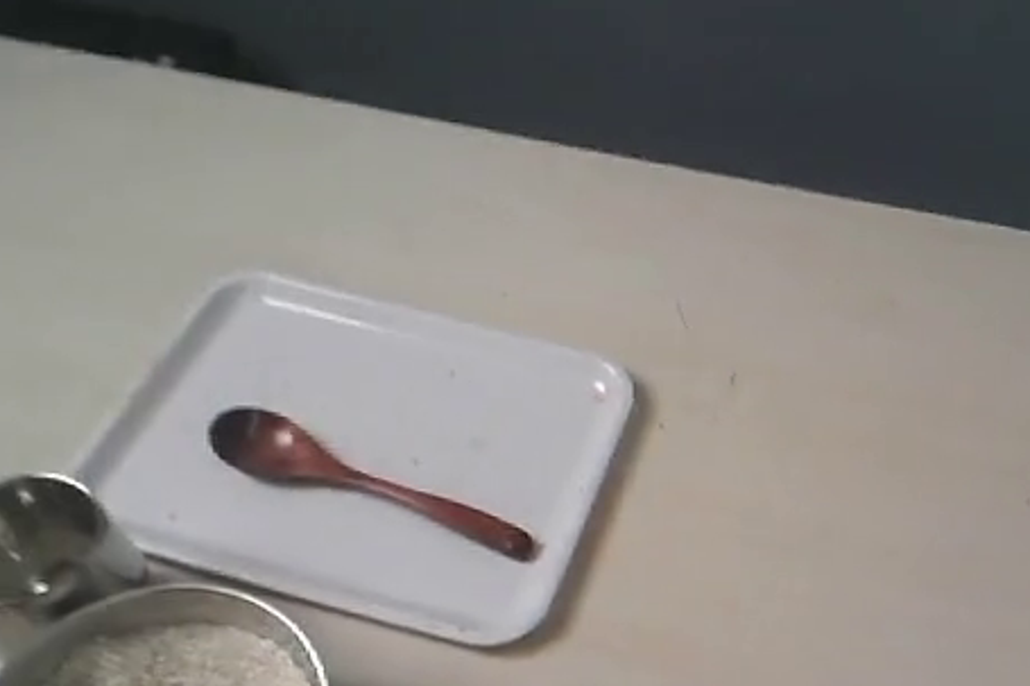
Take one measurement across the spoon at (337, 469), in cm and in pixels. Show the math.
Physical size ≈ 18.2 cm
Opposite edges: (210, 427), (528, 533)
Size in pixels = sqrt((528 - 210)^2 + (533 - 427)^2) = 335 px
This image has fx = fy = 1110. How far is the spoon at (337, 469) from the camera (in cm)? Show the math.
Depth = focal length * physical size / size in pixels = 1110 * 18.2 / 335 = 60.3 cm
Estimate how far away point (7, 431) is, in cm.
60.4
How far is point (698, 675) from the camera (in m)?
0.535
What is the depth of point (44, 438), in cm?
60.1
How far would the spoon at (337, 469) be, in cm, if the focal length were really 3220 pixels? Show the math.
Depth = focal length * physical size / size in pixels = 3220 * 18.2 / 335 = 174.9 cm
